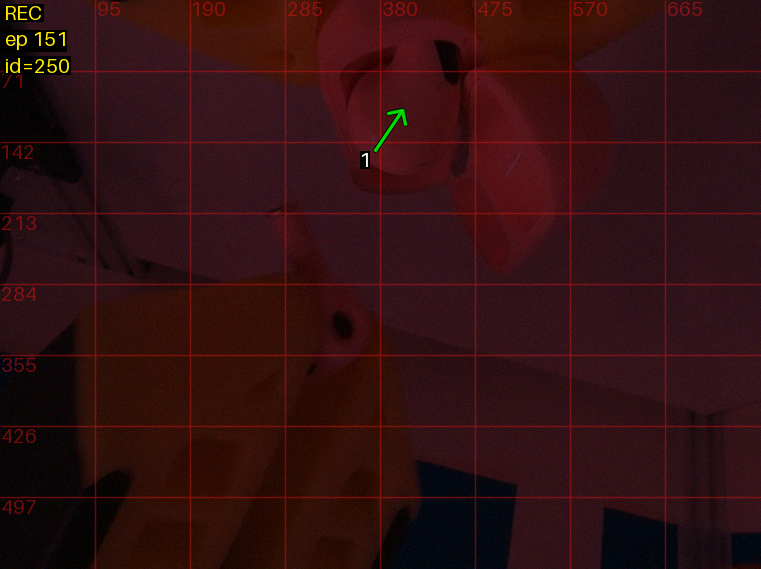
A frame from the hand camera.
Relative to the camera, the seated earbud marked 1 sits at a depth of 3 in.
